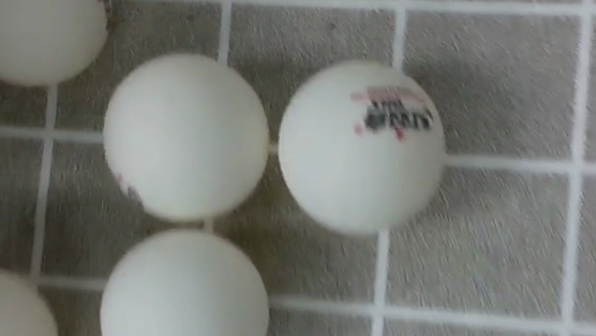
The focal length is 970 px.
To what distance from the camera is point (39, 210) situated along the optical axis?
0.913 feet

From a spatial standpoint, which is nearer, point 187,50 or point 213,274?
point 213,274

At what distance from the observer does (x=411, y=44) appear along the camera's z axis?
261mm

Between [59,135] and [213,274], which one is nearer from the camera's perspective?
[213,274]

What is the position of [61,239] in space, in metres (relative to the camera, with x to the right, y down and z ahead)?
(-0.065, 0.020, 0.275)

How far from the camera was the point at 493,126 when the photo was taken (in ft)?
0.830

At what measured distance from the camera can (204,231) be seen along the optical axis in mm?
266

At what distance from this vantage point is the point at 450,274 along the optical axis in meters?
0.250

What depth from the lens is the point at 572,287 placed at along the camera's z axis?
9.53 inches

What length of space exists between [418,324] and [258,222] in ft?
0.168

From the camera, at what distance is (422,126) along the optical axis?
0.225 m

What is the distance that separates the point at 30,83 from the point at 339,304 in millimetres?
99

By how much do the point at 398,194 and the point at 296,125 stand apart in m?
0.029

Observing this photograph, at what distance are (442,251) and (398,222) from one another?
25 millimetres

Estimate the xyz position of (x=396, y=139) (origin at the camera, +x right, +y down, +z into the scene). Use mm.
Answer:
(22, -7, 220)

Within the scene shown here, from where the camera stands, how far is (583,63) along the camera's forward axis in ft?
0.821

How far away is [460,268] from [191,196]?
0.234 ft

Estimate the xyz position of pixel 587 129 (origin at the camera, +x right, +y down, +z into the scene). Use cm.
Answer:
(7.4, -1.0, 24.7)

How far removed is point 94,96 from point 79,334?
0.218 feet

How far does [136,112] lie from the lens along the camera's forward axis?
0.773 ft
